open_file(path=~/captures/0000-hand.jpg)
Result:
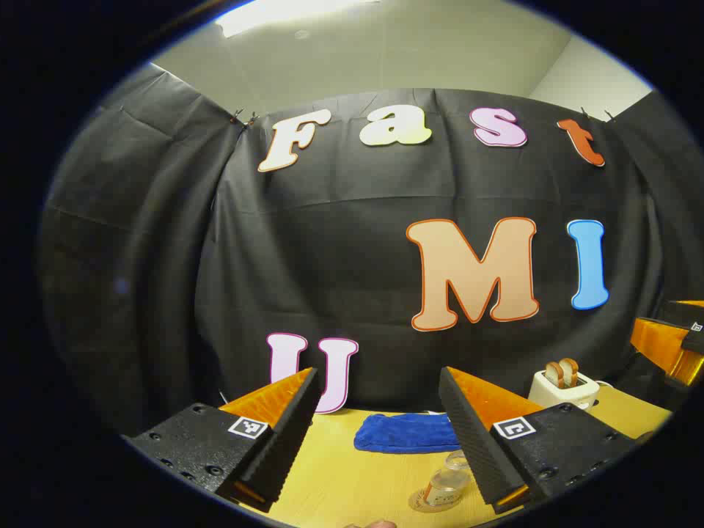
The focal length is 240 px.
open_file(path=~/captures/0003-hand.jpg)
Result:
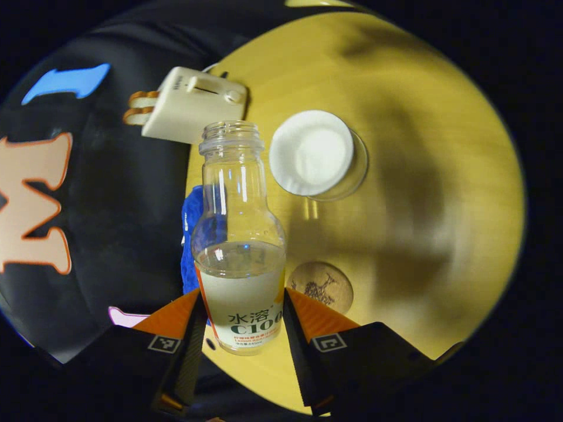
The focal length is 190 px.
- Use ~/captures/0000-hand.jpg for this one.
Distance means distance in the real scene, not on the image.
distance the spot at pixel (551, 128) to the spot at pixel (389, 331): 1.06 m
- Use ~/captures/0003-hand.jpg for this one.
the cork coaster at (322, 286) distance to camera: 0.19 m
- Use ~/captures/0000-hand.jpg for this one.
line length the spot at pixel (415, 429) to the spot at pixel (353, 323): 0.35 m
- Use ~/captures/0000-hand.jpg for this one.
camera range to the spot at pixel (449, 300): 0.51 m
